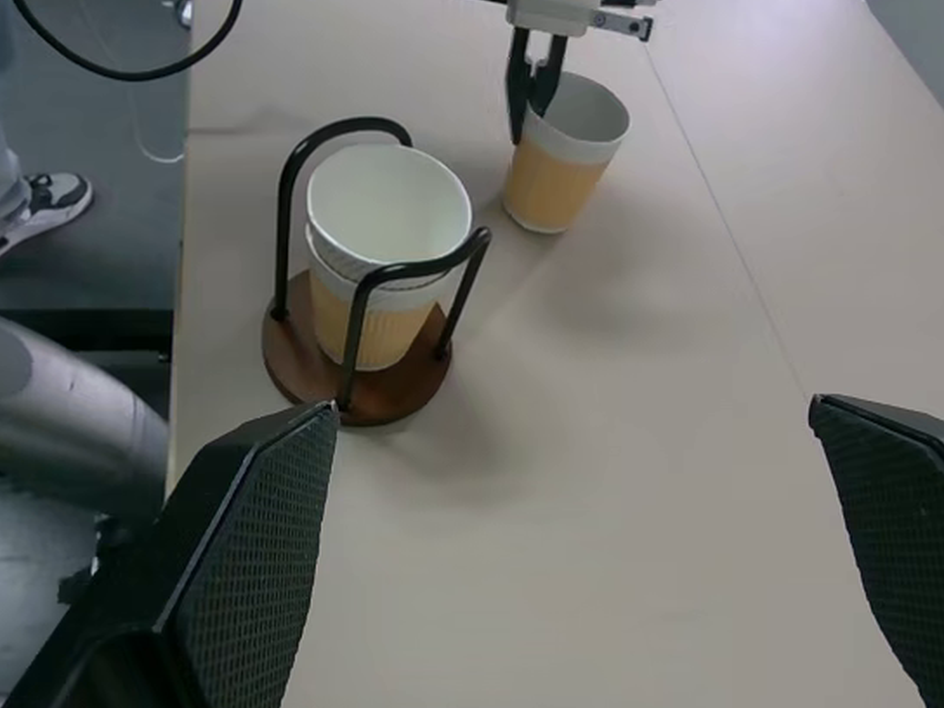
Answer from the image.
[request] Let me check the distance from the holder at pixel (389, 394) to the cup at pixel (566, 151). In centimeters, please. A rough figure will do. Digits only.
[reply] 17
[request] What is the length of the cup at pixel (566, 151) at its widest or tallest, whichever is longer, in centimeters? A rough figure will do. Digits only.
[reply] 10
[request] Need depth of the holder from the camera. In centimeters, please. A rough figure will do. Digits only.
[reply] 36
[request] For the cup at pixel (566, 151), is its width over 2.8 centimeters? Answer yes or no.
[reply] yes
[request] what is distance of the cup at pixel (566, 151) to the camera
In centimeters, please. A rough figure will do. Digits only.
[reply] 40
